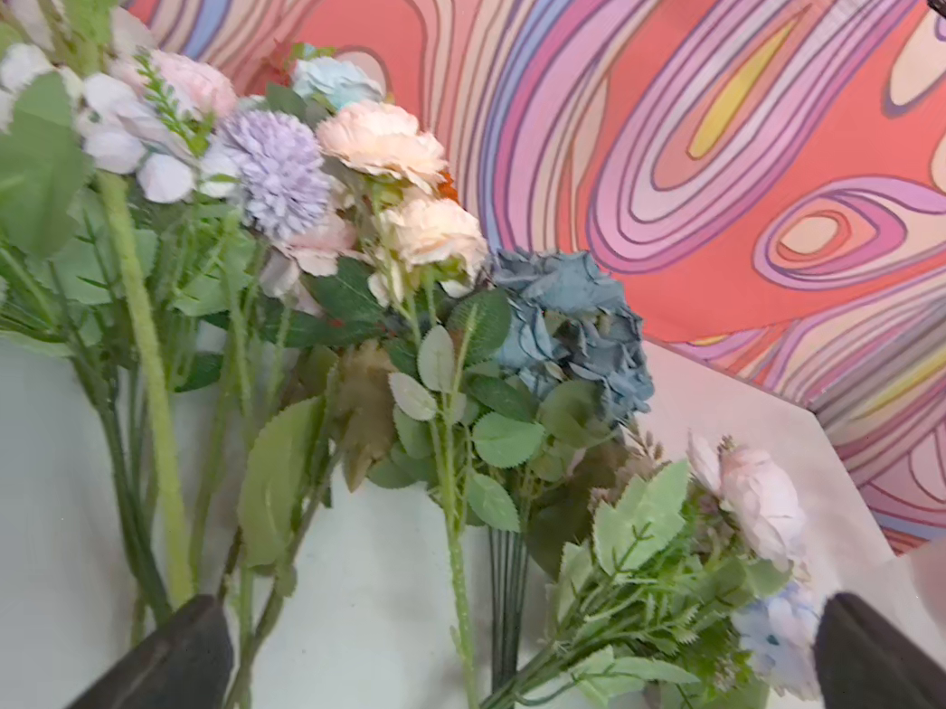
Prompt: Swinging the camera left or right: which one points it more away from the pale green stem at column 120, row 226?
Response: right

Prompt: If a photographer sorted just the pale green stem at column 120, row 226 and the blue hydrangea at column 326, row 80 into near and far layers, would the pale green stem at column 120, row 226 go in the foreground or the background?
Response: the foreground

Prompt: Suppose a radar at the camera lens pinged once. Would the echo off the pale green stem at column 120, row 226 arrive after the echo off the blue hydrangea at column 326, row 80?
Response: no

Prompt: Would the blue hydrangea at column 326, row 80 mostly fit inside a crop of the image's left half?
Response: yes

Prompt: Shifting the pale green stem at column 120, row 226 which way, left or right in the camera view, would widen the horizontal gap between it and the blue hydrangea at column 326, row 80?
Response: left

